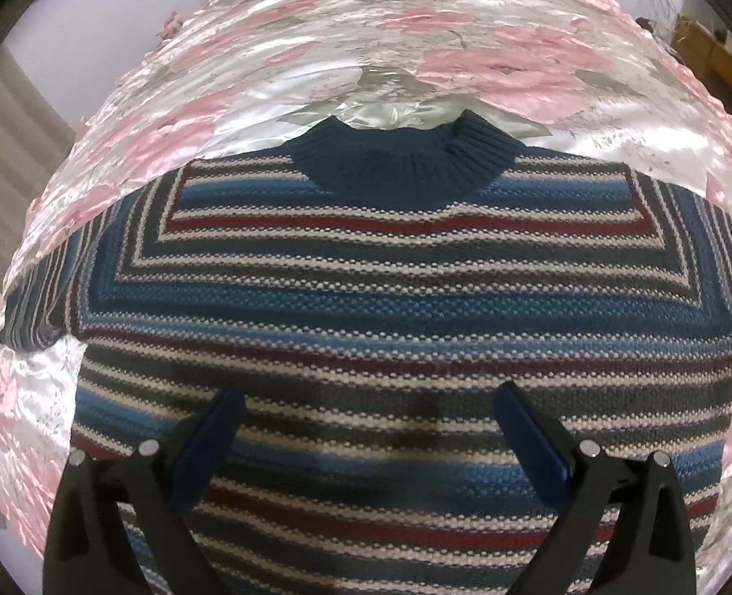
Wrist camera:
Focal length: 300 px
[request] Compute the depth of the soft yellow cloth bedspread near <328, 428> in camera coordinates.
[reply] Not visible.
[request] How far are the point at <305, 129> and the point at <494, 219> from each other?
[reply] 189 mm.
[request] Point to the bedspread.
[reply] <417, 52>
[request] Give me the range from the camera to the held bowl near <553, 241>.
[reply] Not in frame.
